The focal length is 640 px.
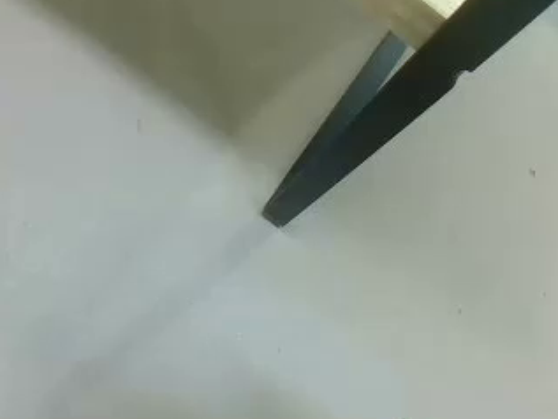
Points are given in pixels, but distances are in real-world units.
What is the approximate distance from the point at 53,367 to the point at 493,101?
250 mm

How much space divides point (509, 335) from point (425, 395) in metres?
0.054

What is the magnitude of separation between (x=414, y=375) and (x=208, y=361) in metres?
0.093

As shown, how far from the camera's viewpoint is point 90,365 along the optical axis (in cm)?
24.1

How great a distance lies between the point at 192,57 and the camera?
283mm

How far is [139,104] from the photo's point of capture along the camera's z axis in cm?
27.1

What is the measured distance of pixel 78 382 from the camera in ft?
0.781

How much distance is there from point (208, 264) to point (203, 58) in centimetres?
9.5

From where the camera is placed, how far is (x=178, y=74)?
0.279m

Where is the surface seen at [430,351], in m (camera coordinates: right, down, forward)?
(0.070, 0.063, 0.279)

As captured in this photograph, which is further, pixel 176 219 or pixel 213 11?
pixel 213 11

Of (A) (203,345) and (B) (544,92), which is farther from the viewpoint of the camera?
(B) (544,92)

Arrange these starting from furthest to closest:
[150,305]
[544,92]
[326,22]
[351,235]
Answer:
[544,92] → [326,22] → [351,235] → [150,305]

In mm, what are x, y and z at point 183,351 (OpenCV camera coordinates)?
(-38, 58, 252)

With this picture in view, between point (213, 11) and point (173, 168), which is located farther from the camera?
point (213, 11)

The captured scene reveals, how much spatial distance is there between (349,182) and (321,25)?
0.262 feet

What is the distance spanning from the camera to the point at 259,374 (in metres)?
0.257

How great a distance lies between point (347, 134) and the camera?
0.571 ft

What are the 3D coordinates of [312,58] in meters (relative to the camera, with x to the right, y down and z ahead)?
(0.017, -0.072, 0.298)

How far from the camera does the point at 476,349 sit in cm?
28.5

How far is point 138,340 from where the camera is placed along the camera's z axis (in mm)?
248

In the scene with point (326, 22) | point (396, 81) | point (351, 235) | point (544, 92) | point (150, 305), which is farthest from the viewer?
point (544, 92)

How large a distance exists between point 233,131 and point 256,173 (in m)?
0.021
